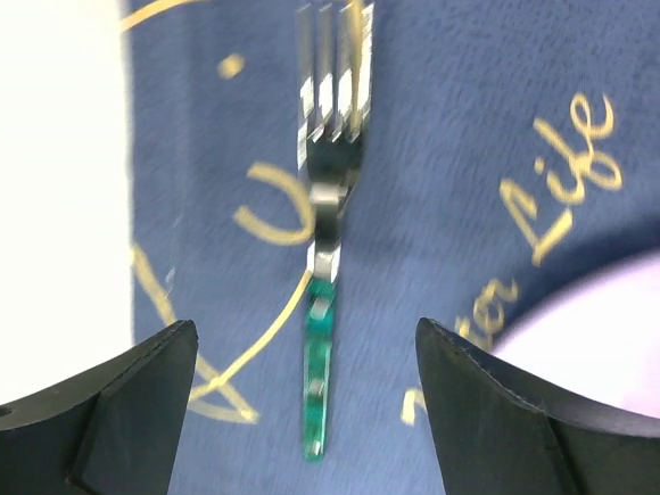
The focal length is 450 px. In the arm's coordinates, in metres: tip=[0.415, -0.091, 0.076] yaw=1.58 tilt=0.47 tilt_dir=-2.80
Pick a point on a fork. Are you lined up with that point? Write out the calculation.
Fork: at (324, 228)
Going straight down, the gripper lands at: (322, 276)
Offset right in the image ~ 0.001 m
Offset up in the image ~ 0.022 m
Image right, in the arm's axes = (cos(yaw), sin(yaw)) = (cos(1.58), sin(1.58)) = (-0.009, 1.000)
Image up, in the arm's axes = (-sin(yaw), cos(yaw)) = (-1.000, -0.009)
Move = offset right * image right + offset up * image up = 0.001 * (-0.009, 1.000) + 0.022 * (-1.000, -0.009) = (-0.022, 0.001) m
New position = tip + move = (0.415, -0.091) + (-0.022, 0.001) = (0.393, -0.090) m
Length of the move = sqrt((-0.022)**2 + 0.001**2) = 0.022 m
Lined up (within 0.02 m)? 0.022 >= 0.02, so no
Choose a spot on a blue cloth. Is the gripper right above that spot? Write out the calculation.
Blue cloth: at (444, 137)
Going straight down, the gripper lands at: (322, 276)
Offset right in the image ~ 0.043 m
Offset up in the image ~ 0.059 m
Image right, in the arm's axes = (cos(yaw), sin(yaw)) = (cos(1.58), sin(1.58)) = (-0.009, 1.000)
Image up, in the arm's axes = (-sin(yaw), cos(yaw)) = (-1.000, -0.009)
Move = offset right * image right + offset up * image up = 0.043 * (-0.009, 1.000) + 0.059 * (-1.000, -0.009) = (-0.059, 0.042) m
New position = tip + move = (0.415, -0.091) + (-0.059, 0.042) = (0.356, -0.049) m
Length of the move = sqrt((-0.059)**2 + 0.042**2) = 0.072 m
Lined up (within 0.02 m)? 0.072 >= 0.02, so no
